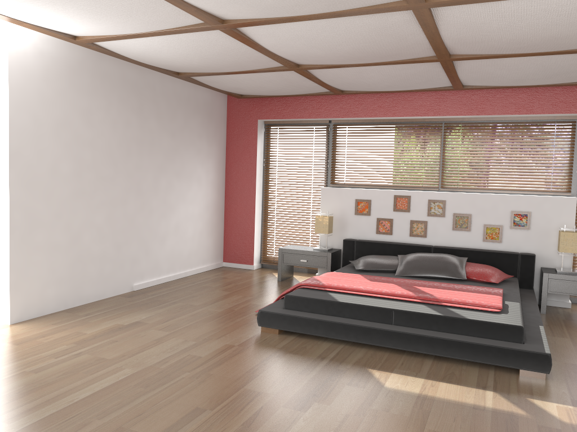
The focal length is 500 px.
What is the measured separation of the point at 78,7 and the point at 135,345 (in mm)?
2376

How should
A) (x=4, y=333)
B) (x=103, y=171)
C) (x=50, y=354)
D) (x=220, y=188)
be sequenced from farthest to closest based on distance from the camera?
1. (x=220, y=188)
2. (x=103, y=171)
3. (x=4, y=333)
4. (x=50, y=354)

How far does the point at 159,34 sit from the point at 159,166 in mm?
2176

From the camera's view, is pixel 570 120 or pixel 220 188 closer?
pixel 570 120

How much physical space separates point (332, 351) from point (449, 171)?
10.7 feet

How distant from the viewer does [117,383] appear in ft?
10.0

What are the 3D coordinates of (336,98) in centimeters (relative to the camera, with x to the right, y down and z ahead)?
(62, -152, 644)

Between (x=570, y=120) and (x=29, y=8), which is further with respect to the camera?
(x=570, y=120)

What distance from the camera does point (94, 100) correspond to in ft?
15.9

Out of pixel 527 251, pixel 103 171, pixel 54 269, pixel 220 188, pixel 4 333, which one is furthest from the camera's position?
pixel 220 188

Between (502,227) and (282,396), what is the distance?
376cm

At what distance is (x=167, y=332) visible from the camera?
4.09 meters

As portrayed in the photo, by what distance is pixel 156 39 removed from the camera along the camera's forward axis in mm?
3963

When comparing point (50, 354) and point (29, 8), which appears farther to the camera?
point (50, 354)

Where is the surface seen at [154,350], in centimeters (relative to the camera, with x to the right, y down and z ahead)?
(-98, 98, 366)

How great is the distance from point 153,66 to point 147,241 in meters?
1.93

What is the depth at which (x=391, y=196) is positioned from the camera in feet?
20.1

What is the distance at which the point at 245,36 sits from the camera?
384 cm

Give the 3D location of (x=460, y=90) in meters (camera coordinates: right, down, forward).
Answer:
(2.01, -1.46, 5.84)

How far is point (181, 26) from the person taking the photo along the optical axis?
368 centimetres

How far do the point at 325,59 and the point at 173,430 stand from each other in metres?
3.19

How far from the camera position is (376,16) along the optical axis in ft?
10.8

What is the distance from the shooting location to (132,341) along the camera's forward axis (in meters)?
3.84
